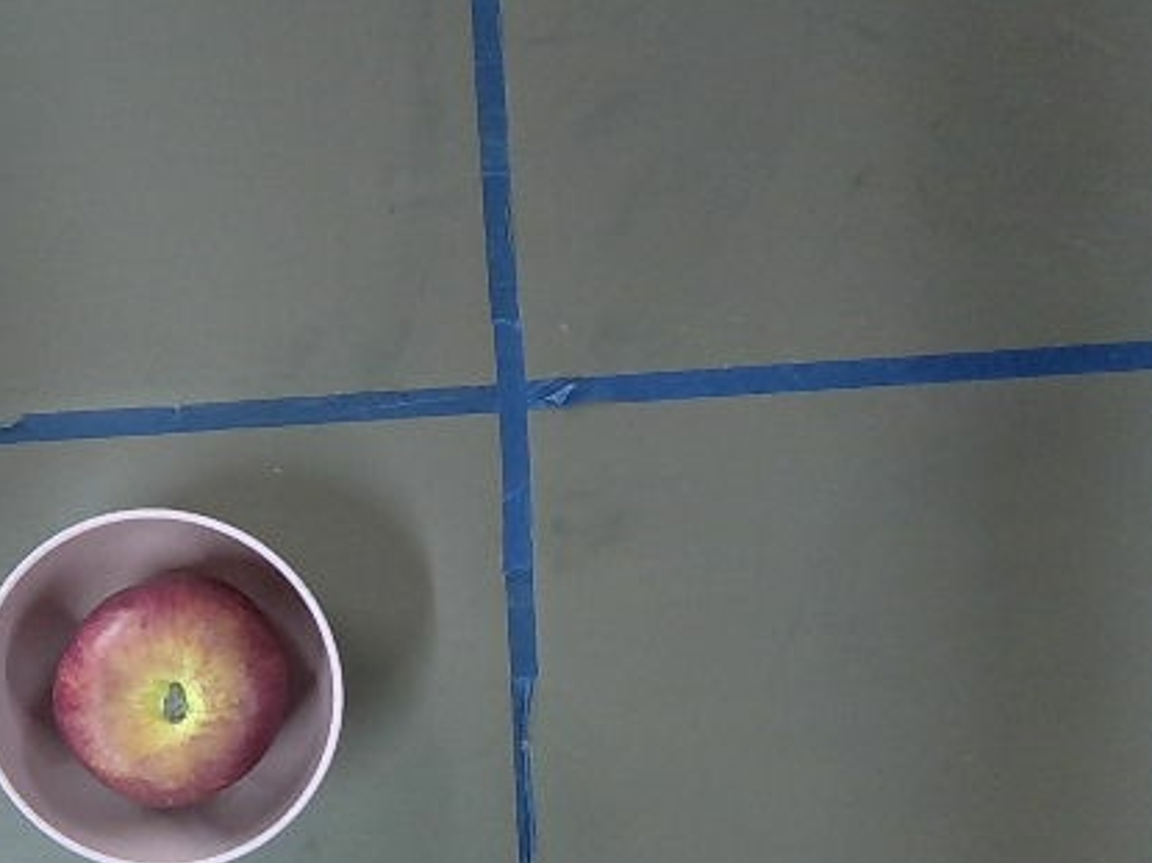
**Question:** How wide is the apple near 170,697, so I know how far to open the claw?
**Answer:** 7.3 cm

**Question:** Depth to the bowl near 109,553, please.
**Answer:** 43.5 cm

**Question:** How far away from the viewer does the apple near 170,697 sit?
**Answer:** 39.9 cm

